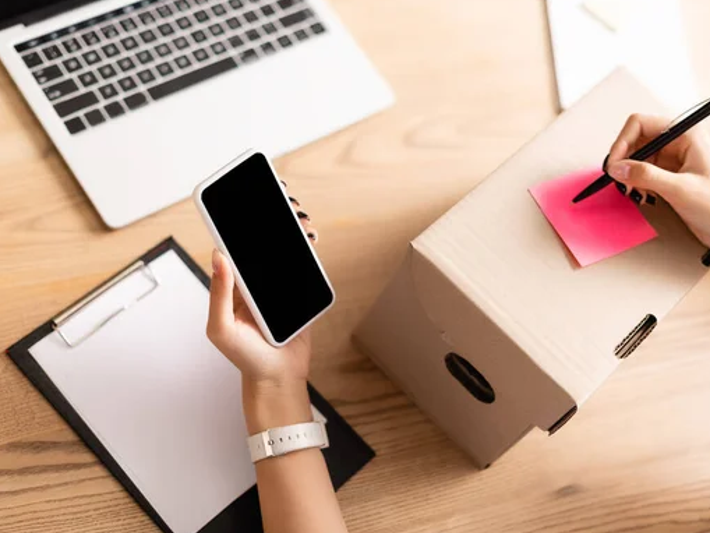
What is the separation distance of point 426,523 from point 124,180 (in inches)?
17.2

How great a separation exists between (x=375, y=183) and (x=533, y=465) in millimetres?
328

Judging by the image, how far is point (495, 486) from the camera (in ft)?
2.43

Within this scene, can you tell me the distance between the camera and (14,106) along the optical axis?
76cm

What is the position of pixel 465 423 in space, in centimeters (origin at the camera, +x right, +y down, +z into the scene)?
(10, 14, 70)

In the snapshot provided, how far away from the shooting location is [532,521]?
730 millimetres

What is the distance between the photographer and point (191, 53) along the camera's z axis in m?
0.80

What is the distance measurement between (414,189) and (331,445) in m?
0.29

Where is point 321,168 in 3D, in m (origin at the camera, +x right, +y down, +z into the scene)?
(-0.04, -0.10, 0.81)

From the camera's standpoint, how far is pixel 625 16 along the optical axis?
918 millimetres

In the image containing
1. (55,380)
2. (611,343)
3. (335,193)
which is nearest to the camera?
(611,343)

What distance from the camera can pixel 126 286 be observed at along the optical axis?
2.37 ft

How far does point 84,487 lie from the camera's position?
0.66 metres

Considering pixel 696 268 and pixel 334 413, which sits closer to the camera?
pixel 696 268

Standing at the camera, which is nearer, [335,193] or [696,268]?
[696,268]

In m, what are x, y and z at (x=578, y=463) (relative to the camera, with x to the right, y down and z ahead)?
(0.22, 0.19, 0.75)

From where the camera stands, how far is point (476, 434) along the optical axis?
27.5 inches

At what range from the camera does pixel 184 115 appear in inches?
30.6

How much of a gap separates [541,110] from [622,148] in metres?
0.28

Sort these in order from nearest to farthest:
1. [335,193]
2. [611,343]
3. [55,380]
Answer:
[611,343], [55,380], [335,193]

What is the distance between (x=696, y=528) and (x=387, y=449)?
1.02ft

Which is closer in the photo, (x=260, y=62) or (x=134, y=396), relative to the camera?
(x=134, y=396)

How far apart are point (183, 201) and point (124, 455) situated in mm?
248
